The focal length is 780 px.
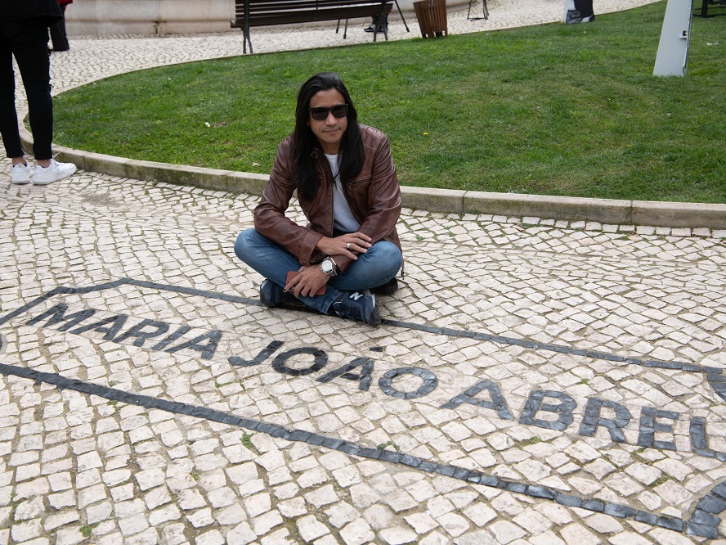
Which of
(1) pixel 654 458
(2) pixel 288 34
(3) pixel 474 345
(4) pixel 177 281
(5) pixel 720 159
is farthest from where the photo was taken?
(2) pixel 288 34

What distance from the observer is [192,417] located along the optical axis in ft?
12.0

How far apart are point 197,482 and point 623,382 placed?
6.90 feet

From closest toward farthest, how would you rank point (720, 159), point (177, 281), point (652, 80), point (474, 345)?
point (474, 345) < point (177, 281) < point (720, 159) < point (652, 80)

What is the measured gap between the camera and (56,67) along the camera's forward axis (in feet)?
42.4

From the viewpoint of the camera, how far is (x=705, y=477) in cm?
315

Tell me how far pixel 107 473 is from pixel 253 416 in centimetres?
70

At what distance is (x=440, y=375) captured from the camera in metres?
3.97

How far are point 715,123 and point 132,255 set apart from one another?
5.46 metres

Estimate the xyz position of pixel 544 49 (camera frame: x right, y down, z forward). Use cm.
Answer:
(257, -315, 1096)

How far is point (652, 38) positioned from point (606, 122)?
14.9ft

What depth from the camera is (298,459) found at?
334 centimetres

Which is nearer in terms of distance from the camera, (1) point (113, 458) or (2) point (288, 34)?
(1) point (113, 458)

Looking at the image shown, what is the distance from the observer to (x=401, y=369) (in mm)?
4039

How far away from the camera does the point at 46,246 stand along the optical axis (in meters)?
5.91

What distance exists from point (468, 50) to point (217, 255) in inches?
275

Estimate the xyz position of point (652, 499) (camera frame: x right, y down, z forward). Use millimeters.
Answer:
(1136, 889, 3039)

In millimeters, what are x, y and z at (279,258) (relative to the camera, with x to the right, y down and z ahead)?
(-497, -80, 4607)

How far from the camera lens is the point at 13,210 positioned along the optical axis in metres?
6.71

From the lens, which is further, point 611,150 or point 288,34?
point 288,34

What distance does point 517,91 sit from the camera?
29.0 ft

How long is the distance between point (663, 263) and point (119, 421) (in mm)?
3685

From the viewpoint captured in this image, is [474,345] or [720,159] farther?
[720,159]
